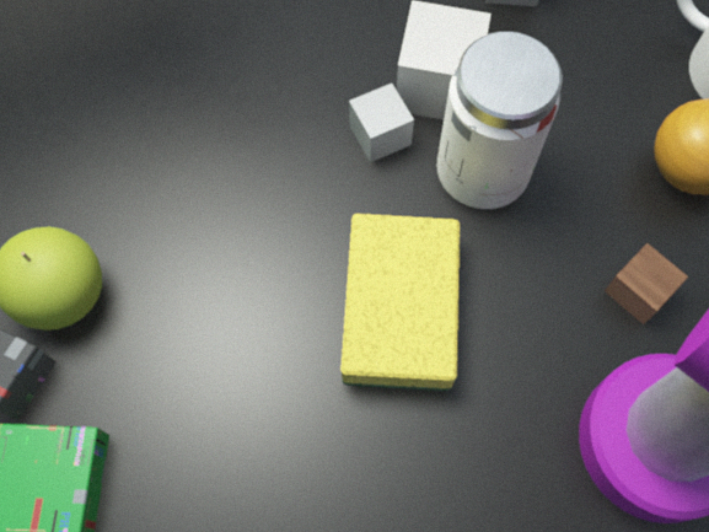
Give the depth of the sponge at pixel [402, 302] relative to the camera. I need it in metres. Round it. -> The camera sees the sponge at pixel [402, 302] at a depth of 0.51 m.
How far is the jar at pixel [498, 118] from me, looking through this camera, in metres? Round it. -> Along the camera's viewing axis, the jar at pixel [498, 118] is 0.46 m out.
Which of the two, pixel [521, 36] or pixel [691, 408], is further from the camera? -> From the camera's viewpoint, the farther of pixel [521, 36] and pixel [691, 408] is pixel [521, 36].
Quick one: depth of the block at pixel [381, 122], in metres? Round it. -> The estimated depth of the block at pixel [381, 122] from the camera is 0.56 m.
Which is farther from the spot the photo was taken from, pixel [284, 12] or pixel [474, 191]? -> Checking pixel [284, 12] against pixel [474, 191], the farther from the camera turns out to be pixel [284, 12].
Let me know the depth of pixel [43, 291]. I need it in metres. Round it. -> Relative to the camera, pixel [43, 291] sits at a depth of 0.49 m.
